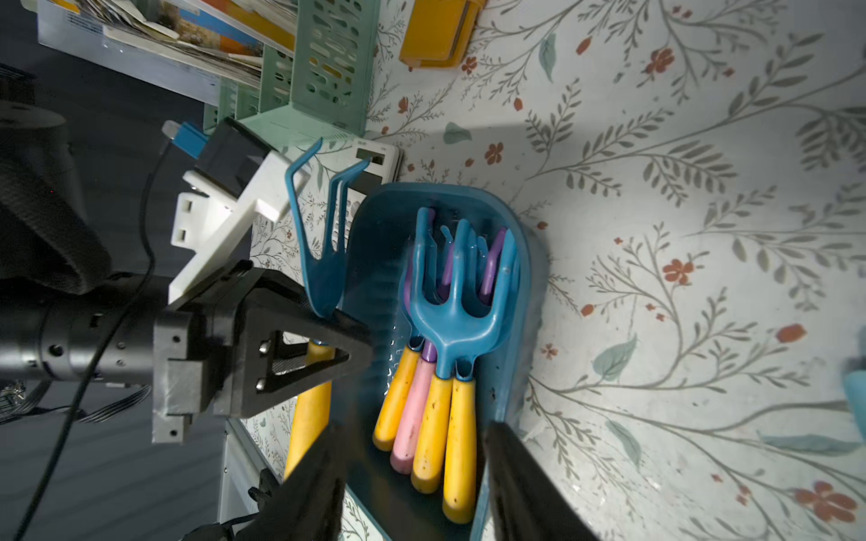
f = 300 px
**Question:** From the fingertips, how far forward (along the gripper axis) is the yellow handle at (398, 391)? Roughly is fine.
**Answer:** The forward distance from the fingertips along the tool axis to the yellow handle at (398, 391) is 5 inches.

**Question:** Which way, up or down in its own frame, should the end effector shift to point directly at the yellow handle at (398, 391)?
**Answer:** To aim directly at the yellow handle at (398, 391), the end effector must shift, in its own frame, down.

